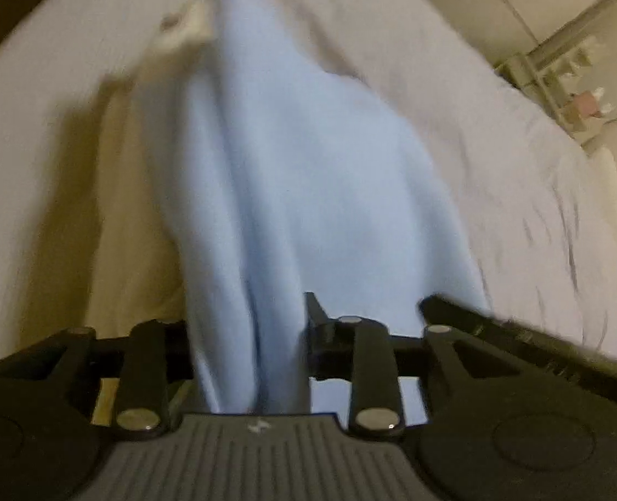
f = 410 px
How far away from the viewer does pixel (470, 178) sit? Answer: 0.604 m, roughly.
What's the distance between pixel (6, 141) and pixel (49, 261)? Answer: Looks like 0.076 m.
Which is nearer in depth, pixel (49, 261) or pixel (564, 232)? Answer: I'd say pixel (49, 261).
